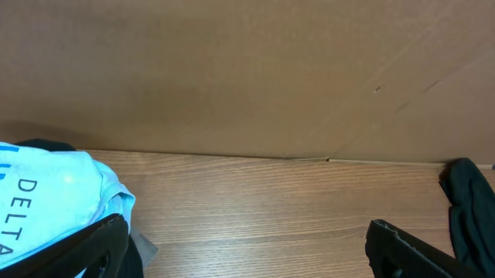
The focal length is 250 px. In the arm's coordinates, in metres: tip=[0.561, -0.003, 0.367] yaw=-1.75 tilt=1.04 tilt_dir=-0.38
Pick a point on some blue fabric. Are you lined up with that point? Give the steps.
Blue fabric: pixel (63, 190)
Spot straight below the gripper: (168, 274)
Error right in the picture: about -0.136 m
Error up in the picture: about 0.071 m
Picture right, in the arm's axes = (cos(yaw), sin(yaw)) = (cos(-1.75), sin(-1.75)) = (-0.178, -0.984)
Picture up, in the arm's axes = (-sin(yaw), cos(yaw)) = (0.984, -0.178)
Move = error right * picture right + error up * picture up = -0.136 * (-0.178, -0.984) + 0.071 * (0.984, -0.178) = (0.094, 0.121) m
Goal = tip + move = (0.561, -0.003) + (0.094, 0.121) = (0.655, 0.118) m
Distance to move = sqrt(0.094^2 + 0.121^2) = 0.153 m
Lined up (within 0.02 m)? 0.153 >= 0.02, so no
